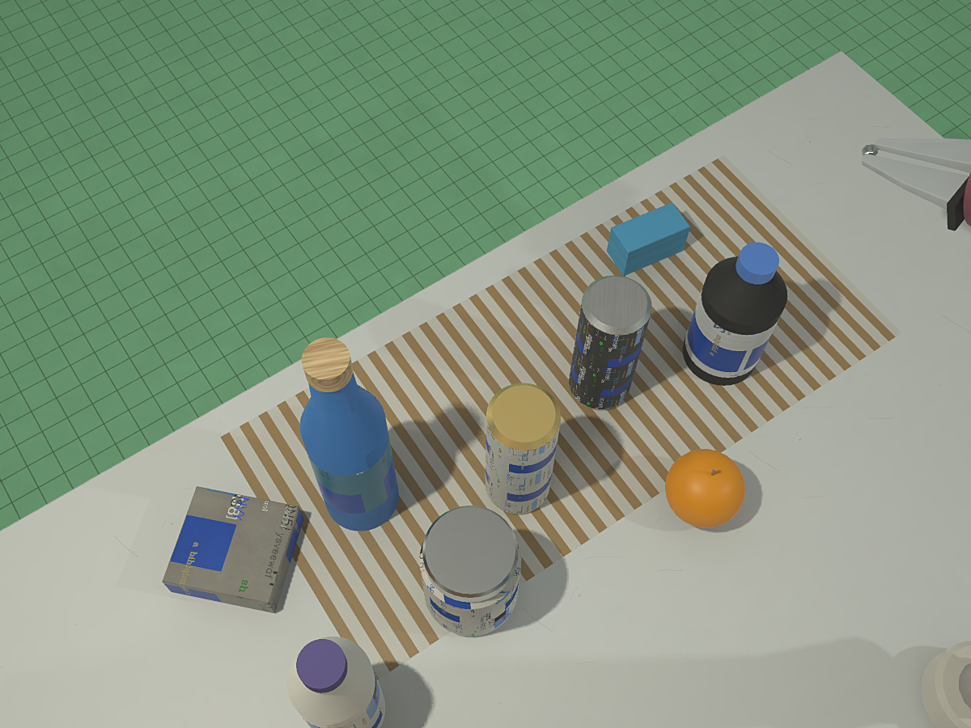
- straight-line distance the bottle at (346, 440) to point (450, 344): 24 cm.
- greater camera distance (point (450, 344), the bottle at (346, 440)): Point (450, 344).
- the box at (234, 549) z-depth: 79 cm.
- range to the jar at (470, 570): 71 cm.
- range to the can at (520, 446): 72 cm.
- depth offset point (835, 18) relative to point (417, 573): 121 cm.
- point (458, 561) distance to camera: 71 cm.
